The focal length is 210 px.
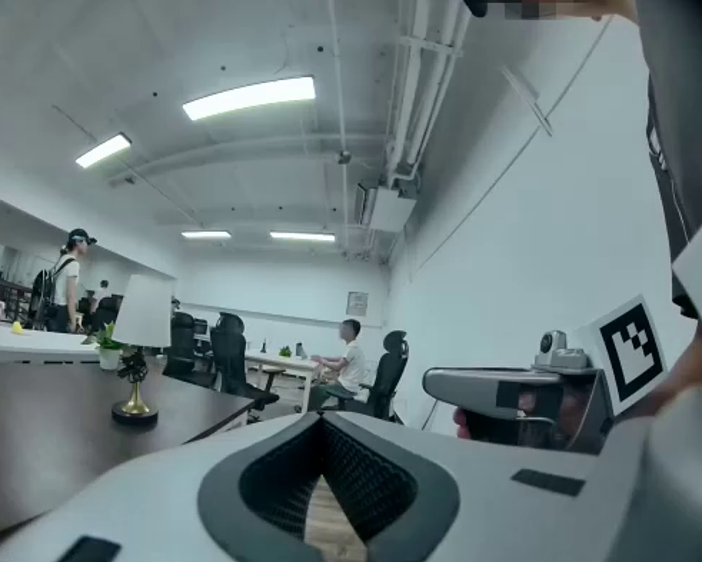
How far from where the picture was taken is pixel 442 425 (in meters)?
1.52

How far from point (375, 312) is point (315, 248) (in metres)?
1.96

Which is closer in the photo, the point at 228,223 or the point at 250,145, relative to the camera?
the point at 250,145

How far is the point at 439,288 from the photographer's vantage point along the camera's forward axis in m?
2.17

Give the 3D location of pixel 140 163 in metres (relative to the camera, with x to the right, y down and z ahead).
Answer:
(-3.332, -2.130, 2.408)

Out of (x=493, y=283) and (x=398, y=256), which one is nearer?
(x=493, y=283)

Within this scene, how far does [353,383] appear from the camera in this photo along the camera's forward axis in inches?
90.58

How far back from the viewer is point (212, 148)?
7.686 feet

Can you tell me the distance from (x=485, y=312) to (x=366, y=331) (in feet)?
11.39

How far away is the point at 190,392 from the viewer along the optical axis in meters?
0.65

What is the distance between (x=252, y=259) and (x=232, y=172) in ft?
7.48

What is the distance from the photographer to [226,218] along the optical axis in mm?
3924

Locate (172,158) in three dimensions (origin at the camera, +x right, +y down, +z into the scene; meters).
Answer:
(-2.485, -1.919, 2.340)

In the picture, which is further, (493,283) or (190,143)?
(190,143)

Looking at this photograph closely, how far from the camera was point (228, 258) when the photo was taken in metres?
4.77

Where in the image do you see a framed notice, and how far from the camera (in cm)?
(359, 303), 478.0 cm

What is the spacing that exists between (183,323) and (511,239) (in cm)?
283.5

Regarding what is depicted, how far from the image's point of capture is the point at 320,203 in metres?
3.77
